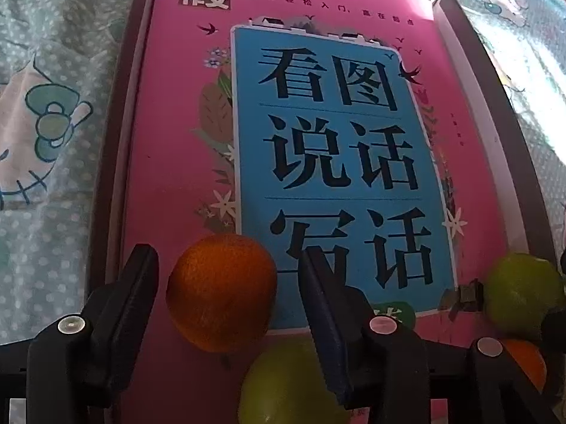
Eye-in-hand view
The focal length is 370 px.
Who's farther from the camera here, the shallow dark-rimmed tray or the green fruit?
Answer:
The shallow dark-rimmed tray
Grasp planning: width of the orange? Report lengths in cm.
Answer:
Around 3.6 centimetres
